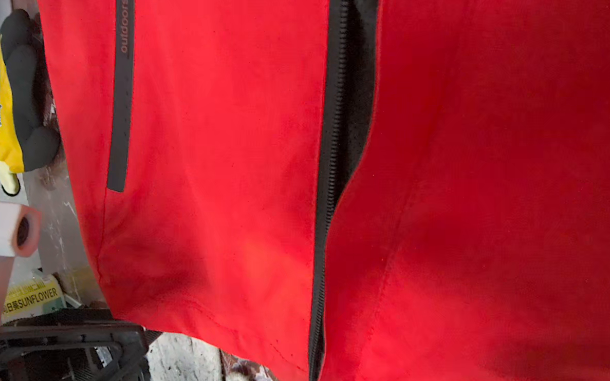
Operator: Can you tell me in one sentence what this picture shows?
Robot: It shows a close-up of a red garment, likely a jacket, with a dark front zipper and a black strip on one side, with some clutter behind it.
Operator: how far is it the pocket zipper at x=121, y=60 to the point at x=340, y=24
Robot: 16.3 centimeters
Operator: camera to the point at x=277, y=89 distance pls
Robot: 13.7 centimeters
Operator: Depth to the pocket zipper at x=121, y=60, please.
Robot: 21.4 centimeters
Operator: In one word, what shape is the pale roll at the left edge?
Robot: Cylindrical
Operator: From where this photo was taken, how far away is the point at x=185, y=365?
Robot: 26.8 centimeters
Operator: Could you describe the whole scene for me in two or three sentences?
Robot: A red garment with a dark zipper running down it fills most of the view, and a dark strip with lettering sits to the left of the zipper. Along the left edge are a yellow and dark grey item, a pale roll and a yellow label with printed text. A black object sits at the lower left, next to a pale, worn-looking surface.
